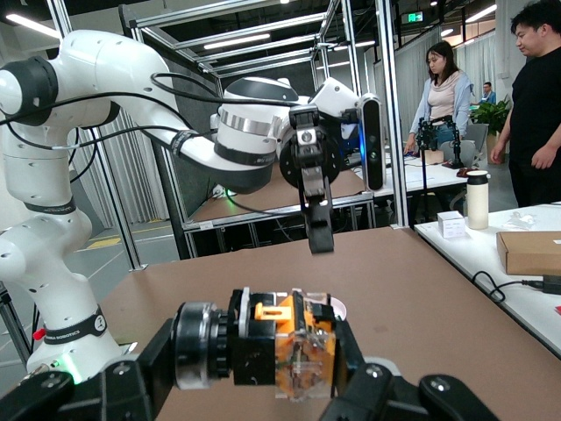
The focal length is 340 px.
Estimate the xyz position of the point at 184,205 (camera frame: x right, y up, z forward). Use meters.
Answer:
(-0.592, 0.038, 2.046)

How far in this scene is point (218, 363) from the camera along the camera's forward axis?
13.4cm

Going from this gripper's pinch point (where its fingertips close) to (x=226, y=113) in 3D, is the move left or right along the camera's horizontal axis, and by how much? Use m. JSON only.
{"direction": "left", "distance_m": 0.064}

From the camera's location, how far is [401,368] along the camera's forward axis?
666 mm

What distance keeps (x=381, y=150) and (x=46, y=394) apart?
38.6cm

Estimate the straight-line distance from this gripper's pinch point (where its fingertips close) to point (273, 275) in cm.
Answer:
102.8

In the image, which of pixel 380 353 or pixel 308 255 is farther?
pixel 308 255

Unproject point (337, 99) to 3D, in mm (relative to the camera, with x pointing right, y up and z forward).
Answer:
(68, 140, 421)

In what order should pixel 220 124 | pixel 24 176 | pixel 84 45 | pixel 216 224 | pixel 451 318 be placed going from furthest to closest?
pixel 216 224
pixel 451 318
pixel 24 176
pixel 84 45
pixel 220 124

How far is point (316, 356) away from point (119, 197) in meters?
1.46

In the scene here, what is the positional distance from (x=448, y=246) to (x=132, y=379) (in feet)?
4.06

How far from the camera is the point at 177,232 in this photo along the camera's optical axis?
202.2cm

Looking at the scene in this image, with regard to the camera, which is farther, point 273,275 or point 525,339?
point 273,275

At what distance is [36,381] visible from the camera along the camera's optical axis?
106 mm

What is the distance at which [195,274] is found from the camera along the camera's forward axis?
1305mm

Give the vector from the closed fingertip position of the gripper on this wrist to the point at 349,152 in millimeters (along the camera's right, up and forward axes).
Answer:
(99, 139, 287)

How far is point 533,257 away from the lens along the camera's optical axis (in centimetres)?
90.0

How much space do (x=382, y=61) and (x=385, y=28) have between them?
0.370ft

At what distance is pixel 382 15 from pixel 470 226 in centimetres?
85.2

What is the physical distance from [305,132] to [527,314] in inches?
28.52

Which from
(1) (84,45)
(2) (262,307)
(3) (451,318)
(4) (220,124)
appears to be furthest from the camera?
(3) (451,318)

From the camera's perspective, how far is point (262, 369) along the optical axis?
13.3 cm

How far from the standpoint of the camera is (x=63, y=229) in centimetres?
76.0

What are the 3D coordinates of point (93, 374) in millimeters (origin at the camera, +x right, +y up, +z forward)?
(-437, -375, 776)

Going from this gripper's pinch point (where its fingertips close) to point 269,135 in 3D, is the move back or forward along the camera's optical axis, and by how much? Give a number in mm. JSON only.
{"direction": "forward", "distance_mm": 288}

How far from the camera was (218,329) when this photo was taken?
0.14 metres

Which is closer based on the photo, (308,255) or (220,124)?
(220,124)
